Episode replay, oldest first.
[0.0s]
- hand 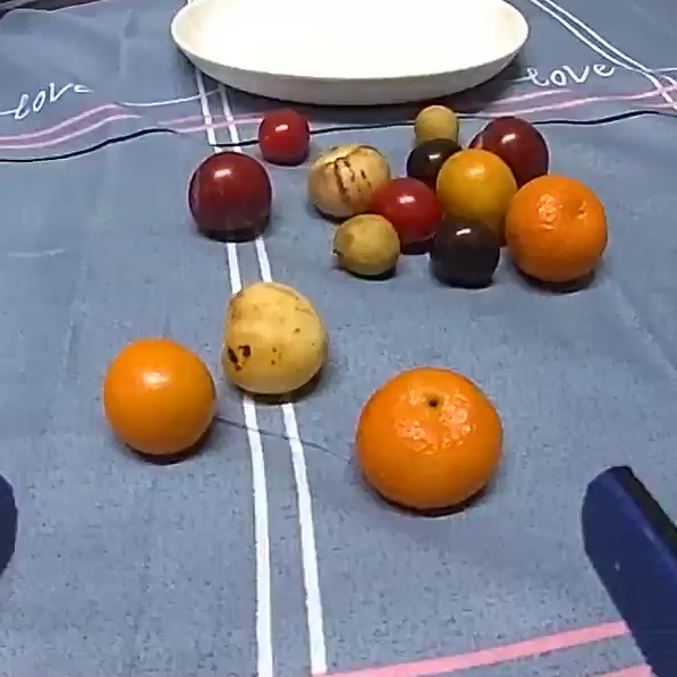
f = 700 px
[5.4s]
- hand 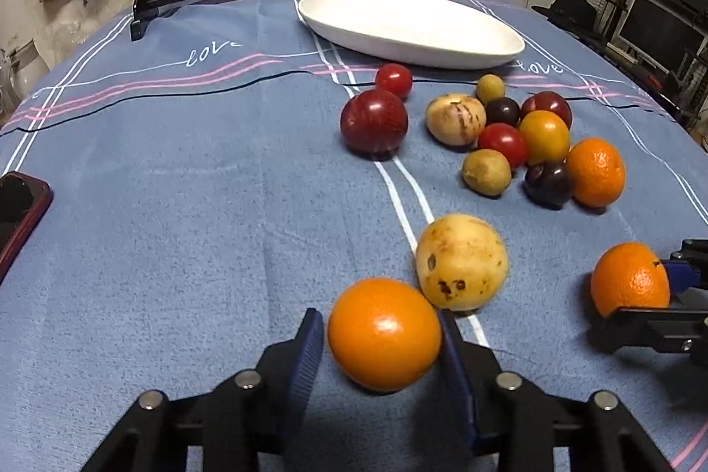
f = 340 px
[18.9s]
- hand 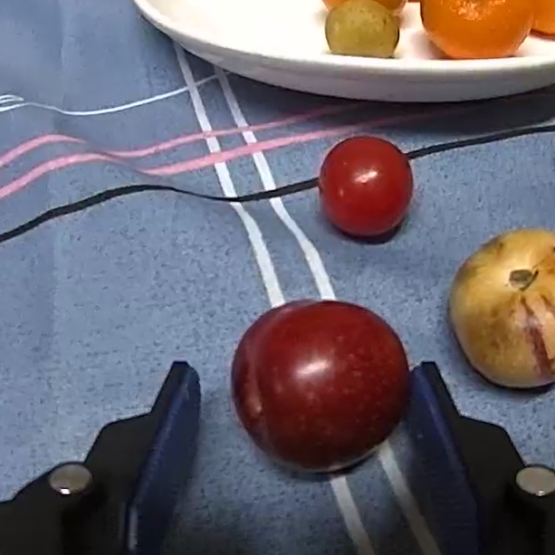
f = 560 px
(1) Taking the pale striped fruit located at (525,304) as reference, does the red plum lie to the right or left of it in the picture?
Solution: left
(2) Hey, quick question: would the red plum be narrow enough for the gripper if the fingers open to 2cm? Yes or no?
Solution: No
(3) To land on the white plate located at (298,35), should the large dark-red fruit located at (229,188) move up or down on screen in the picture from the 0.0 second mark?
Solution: up
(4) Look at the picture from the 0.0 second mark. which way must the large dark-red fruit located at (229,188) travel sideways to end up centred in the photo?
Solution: right
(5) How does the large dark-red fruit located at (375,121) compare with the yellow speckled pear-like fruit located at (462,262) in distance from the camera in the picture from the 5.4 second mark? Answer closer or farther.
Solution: farther
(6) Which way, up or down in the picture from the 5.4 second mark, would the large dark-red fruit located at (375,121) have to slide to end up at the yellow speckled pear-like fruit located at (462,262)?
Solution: down
